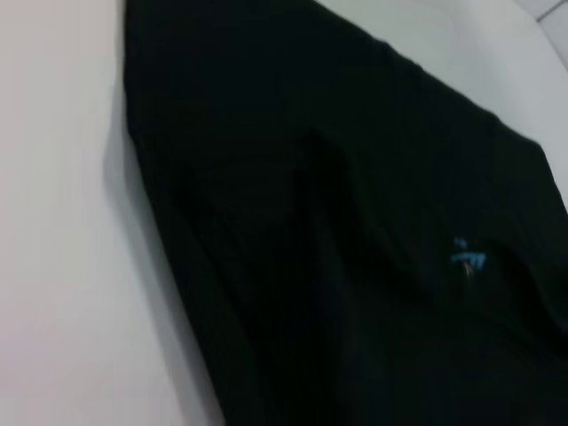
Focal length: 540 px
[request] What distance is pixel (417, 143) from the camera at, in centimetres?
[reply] 43.4
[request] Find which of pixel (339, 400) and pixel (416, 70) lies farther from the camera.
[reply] pixel (416, 70)
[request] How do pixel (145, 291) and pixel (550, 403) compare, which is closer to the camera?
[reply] pixel (145, 291)
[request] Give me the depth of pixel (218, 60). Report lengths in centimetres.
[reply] 32.0
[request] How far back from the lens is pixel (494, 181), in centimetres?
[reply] 48.9
